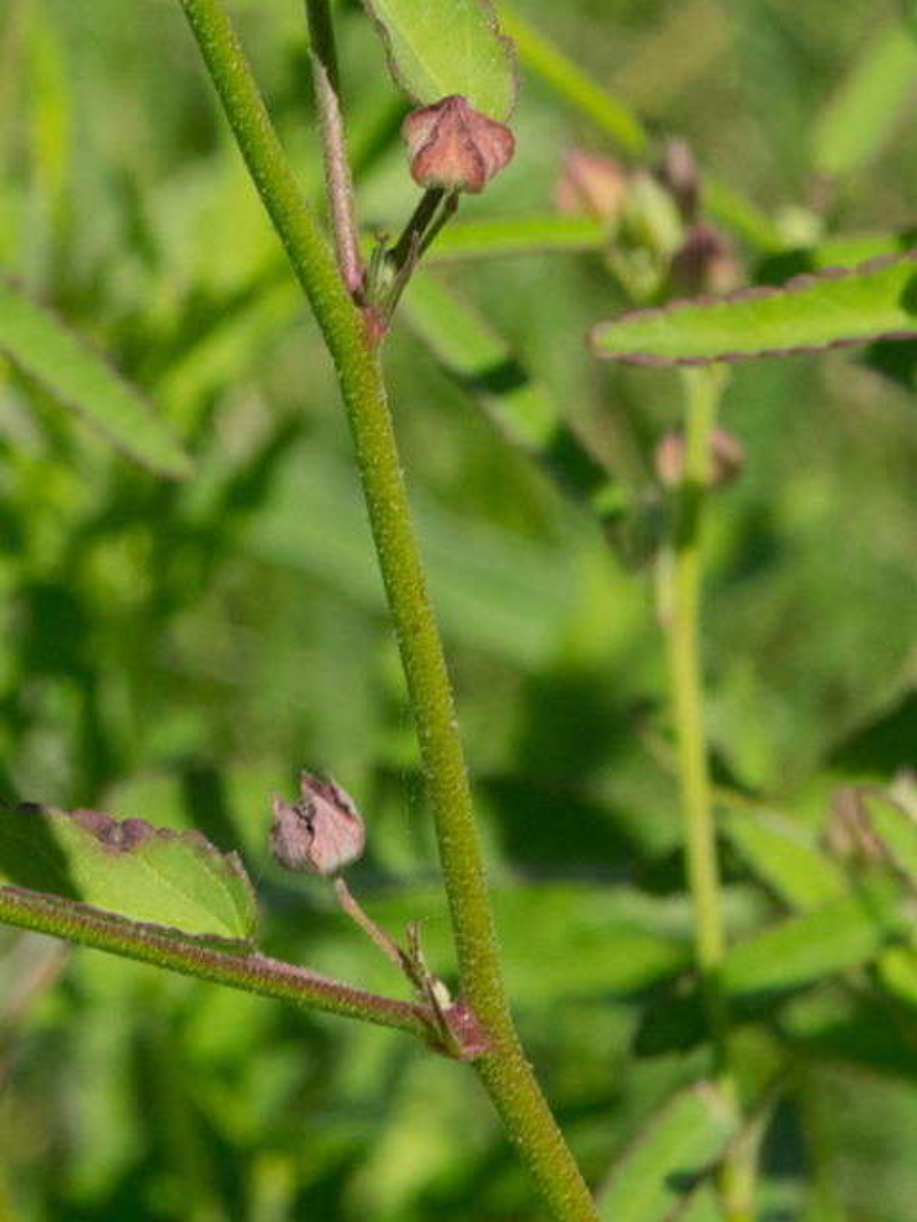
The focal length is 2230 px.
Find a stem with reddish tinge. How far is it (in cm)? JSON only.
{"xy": [369, 925], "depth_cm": 12.8}
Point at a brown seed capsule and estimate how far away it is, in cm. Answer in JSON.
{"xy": [455, 146], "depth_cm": 12.0}
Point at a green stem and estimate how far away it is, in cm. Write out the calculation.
Location: (690, 711)
Opposite edges: (684, 373), (719, 1083)
Size in pixels = sqrt((719 - 684)**2 + (1083 - 373)**2) = 711 px
True size ~ 5.3 cm
Distance = focal length * true size / size in pixels = 2230 * 5.3 / 711 = 16.6 cm
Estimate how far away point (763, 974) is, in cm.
16.2
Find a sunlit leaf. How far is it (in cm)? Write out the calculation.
Location: (516, 237)
Opposite edges: (430, 247), (606, 230)
Size in pixels = sqrt((606 - 430)**2 + (247 - 230)**2) = 177 px
True size ~ 1.3 cm
Distance = focal length * true size / size in pixels = 2230 * 1.3 / 177 = 16.4 cm
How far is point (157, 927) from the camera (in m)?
0.12
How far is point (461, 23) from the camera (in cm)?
12.5
